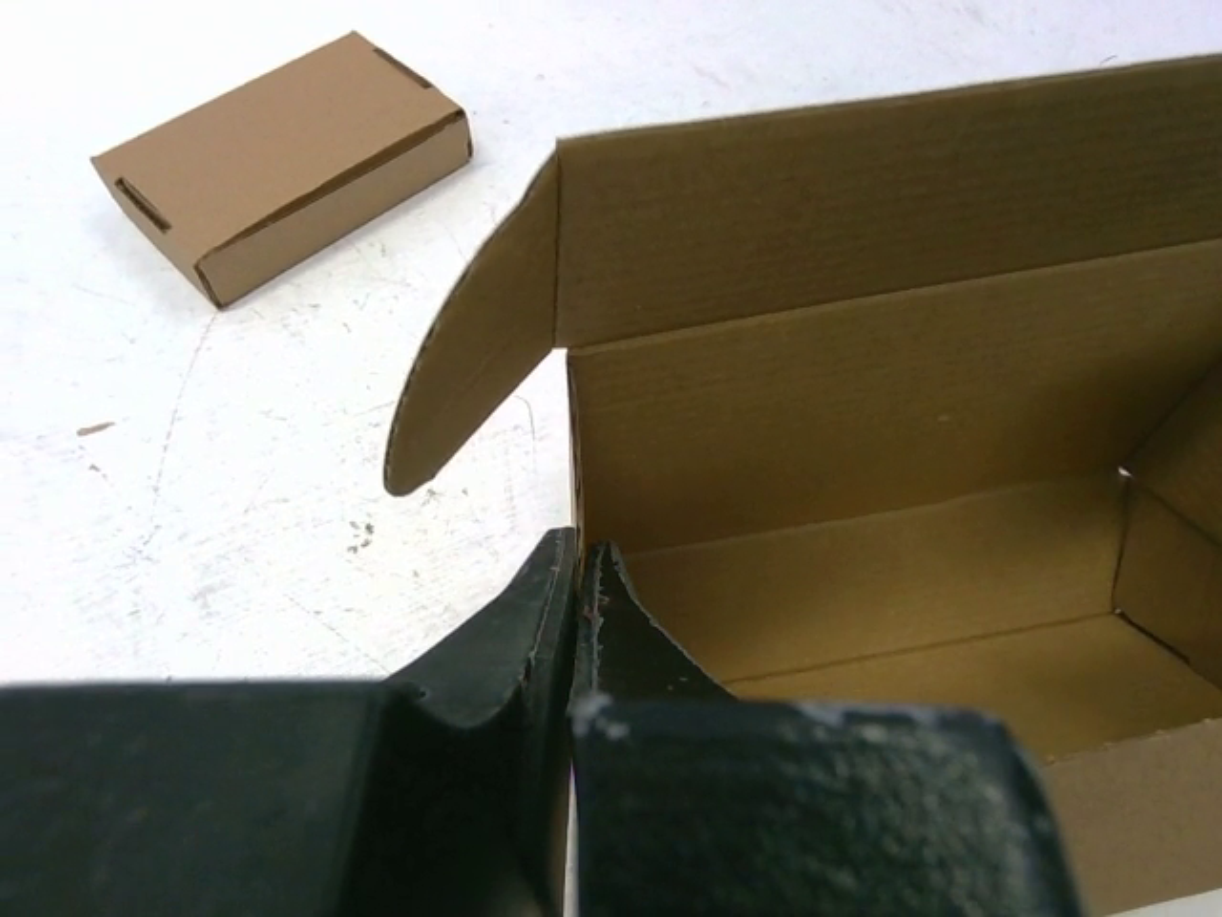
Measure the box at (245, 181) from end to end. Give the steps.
Physical span ~ 13.2 cm
Endpoints: (150, 238), (421, 77)
Span in the image = sqrt((421 - 150)**2 + (238 - 77)**2) = 315 px
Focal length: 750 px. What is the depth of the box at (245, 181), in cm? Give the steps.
Distance = focal length * physical span / span in the image = 750 * 13.2 / 315 = 31.4 cm
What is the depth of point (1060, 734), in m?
0.202
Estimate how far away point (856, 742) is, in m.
0.032
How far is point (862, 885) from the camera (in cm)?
2.9
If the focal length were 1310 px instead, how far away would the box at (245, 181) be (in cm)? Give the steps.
Distance = focal length * physical span / span in the image = 1310 * 13.2 / 315 = 54.9 cm
